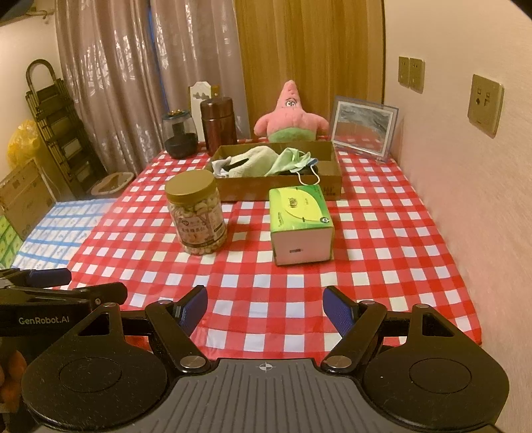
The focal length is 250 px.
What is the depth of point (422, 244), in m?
0.419
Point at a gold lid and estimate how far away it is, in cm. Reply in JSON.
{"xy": [191, 186], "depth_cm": 40.8}
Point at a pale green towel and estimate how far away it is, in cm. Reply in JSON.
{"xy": [256, 160], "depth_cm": 57.1}
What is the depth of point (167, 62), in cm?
139.4
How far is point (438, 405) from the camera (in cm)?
3.7
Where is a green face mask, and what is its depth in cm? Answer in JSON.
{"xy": [294, 158], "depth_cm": 56.7}
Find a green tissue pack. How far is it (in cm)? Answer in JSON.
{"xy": [299, 216], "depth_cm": 38.5}
